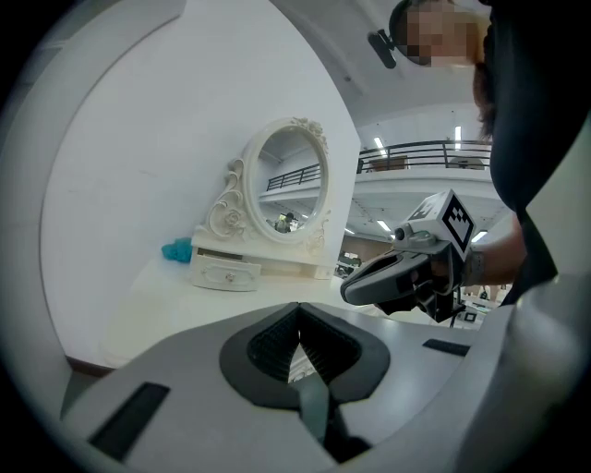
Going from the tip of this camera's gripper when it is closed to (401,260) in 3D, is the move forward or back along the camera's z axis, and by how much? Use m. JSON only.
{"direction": "forward", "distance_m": 0.035}

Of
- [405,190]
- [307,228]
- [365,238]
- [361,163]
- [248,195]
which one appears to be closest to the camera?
[248,195]

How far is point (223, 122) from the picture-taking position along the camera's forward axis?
1.441ft

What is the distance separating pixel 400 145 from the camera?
8.097 ft

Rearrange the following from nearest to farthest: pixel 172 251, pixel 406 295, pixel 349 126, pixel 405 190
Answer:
1. pixel 406 295
2. pixel 172 251
3. pixel 349 126
4. pixel 405 190

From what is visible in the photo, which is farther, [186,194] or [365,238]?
[365,238]

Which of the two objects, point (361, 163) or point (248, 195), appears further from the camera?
point (361, 163)

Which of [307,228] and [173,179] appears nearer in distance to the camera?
[173,179]

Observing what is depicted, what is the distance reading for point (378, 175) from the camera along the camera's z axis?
8.756ft

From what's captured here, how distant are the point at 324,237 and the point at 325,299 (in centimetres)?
49.0

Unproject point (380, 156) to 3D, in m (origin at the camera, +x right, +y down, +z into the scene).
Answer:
(2.030, -1.912, 2.787)

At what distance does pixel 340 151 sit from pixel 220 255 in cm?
102.6

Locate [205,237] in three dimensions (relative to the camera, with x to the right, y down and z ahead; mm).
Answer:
(-328, 6, 453)

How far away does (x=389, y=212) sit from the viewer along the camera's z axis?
3599mm

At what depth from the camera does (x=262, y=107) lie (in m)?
0.518

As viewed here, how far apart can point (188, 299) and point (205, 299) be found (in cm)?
3.5

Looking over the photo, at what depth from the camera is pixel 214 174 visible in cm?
47.3

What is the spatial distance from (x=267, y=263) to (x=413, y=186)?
302.9 centimetres

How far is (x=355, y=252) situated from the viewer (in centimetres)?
514.9

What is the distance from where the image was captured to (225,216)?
480 mm

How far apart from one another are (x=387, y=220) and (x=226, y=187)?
4.835 m

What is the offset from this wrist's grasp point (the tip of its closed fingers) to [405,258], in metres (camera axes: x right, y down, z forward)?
(0.125, -0.027, 0.033)

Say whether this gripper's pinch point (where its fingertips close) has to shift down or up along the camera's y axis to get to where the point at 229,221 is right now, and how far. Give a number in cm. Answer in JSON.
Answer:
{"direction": "up", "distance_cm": 10.9}

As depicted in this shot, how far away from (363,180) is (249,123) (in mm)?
3128

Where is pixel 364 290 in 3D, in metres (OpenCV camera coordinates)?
(0.075, 0.060, 0.139)

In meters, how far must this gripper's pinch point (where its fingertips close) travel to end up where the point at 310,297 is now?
0.366

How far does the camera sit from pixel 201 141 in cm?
41.0
